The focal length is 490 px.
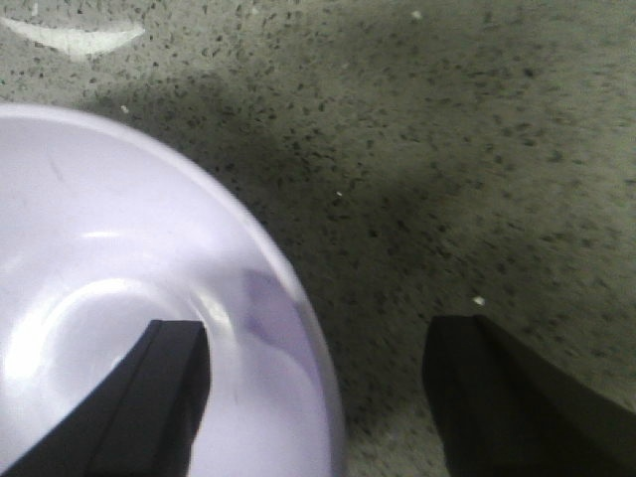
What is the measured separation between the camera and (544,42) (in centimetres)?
14.3

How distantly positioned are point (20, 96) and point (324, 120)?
96 millimetres

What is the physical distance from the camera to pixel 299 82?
0.148m

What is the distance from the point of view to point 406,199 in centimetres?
14.4

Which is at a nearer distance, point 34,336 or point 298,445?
point 298,445

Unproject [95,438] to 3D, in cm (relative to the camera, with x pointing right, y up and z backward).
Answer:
(-3.2, -3.1, -7.1)

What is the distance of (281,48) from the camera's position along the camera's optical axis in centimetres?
14.9

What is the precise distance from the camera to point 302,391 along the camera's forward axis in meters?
0.128

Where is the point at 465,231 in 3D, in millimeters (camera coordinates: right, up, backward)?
(42, -3, -143)

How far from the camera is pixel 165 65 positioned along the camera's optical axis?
152 millimetres

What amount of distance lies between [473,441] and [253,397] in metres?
0.076

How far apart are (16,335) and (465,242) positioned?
13.3cm

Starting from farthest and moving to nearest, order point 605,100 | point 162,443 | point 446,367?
point 605,100 > point 446,367 > point 162,443

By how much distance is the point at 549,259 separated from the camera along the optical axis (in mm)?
141

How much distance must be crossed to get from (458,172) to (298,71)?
0.056m

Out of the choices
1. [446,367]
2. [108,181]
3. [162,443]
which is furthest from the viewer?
[108,181]

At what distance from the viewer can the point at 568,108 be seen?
0.465ft

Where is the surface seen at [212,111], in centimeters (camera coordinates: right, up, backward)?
(-3.3, 3.3, -15.0)

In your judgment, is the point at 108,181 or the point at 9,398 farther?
the point at 9,398

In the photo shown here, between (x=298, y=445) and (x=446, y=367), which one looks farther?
(x=298, y=445)

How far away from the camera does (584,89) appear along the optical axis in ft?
0.465

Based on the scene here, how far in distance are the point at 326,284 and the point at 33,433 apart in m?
0.099

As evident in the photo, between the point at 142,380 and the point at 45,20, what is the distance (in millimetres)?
128
